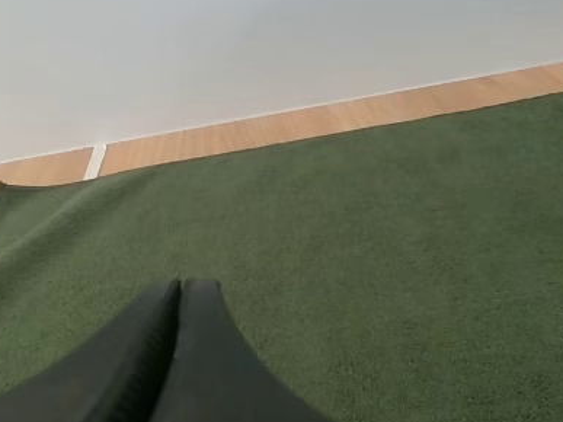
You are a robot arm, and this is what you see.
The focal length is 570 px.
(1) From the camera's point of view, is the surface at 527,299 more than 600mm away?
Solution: nope
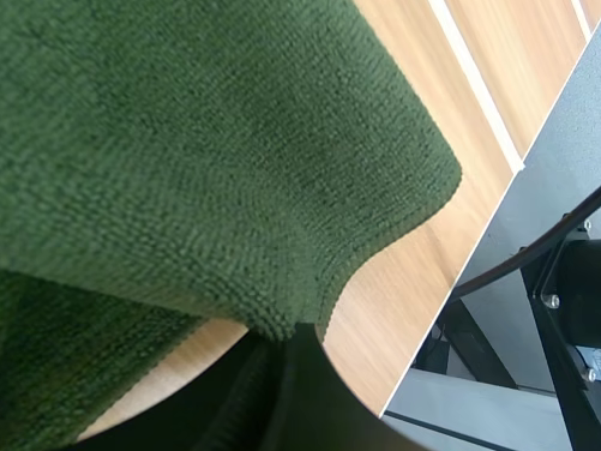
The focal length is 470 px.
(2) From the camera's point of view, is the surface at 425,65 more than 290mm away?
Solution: nope
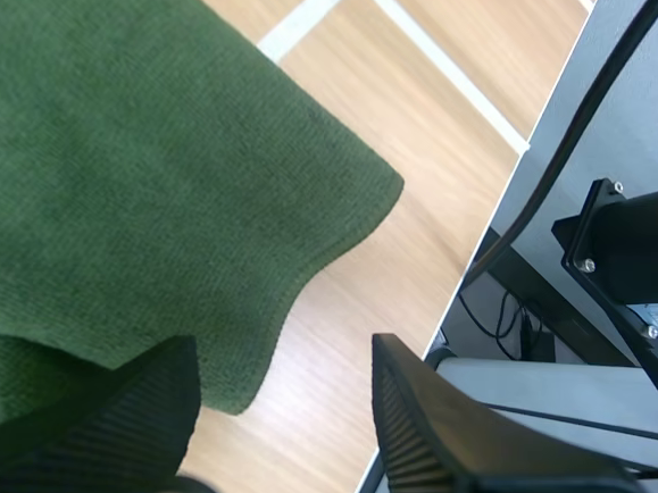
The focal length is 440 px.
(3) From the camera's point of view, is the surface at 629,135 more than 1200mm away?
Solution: nope
